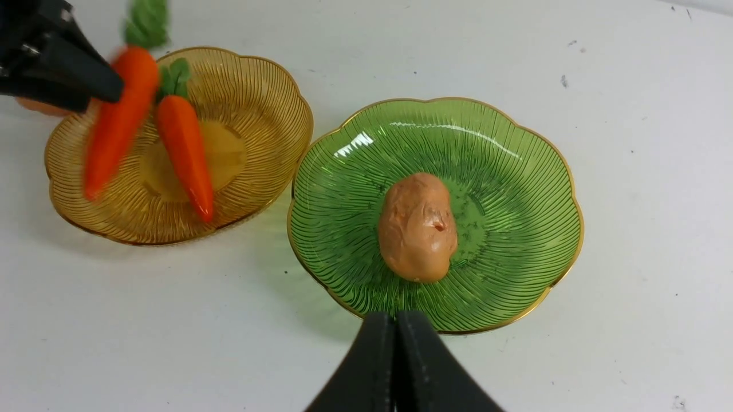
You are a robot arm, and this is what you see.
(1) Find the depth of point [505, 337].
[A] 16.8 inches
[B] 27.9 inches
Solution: A
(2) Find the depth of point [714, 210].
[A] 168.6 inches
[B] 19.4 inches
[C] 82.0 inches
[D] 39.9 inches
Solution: B
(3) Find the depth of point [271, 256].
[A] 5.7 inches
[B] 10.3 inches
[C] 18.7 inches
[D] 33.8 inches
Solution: C
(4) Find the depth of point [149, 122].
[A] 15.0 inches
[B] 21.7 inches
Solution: B
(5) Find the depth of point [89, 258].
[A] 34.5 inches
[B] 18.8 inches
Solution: B
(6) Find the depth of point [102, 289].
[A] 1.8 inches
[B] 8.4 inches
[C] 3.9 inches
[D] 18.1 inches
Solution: D
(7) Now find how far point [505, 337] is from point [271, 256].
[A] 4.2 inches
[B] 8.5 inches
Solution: B
